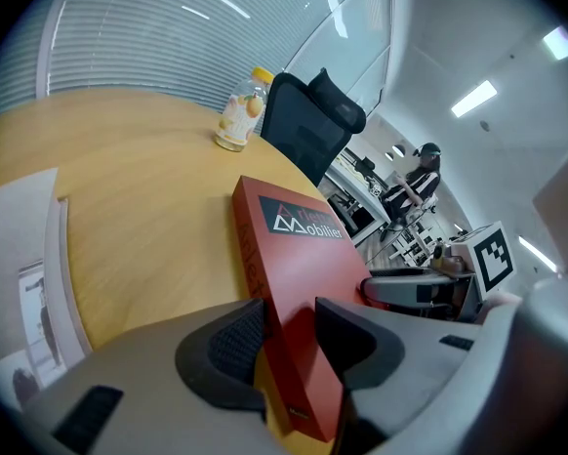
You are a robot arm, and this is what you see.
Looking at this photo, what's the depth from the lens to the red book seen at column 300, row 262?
12.5 centimetres
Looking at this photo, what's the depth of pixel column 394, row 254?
298.6 centimetres
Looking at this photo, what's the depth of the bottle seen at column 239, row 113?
22.8 centimetres
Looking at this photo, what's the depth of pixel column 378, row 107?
249.4 centimetres
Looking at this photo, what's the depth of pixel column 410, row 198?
116.7 centimetres
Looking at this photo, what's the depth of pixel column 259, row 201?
14.4 centimetres
